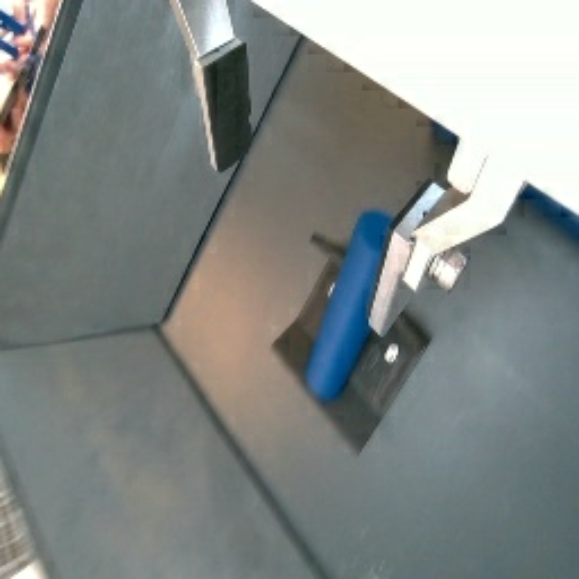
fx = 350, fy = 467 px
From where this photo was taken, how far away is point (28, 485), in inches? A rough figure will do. 16 in
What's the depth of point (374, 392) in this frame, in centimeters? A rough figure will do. 36 cm
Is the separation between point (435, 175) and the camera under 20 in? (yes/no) yes
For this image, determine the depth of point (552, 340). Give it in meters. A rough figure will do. 0.30 m
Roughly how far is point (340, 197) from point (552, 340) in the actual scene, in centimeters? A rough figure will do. 22 cm
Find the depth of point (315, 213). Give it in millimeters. 397 mm
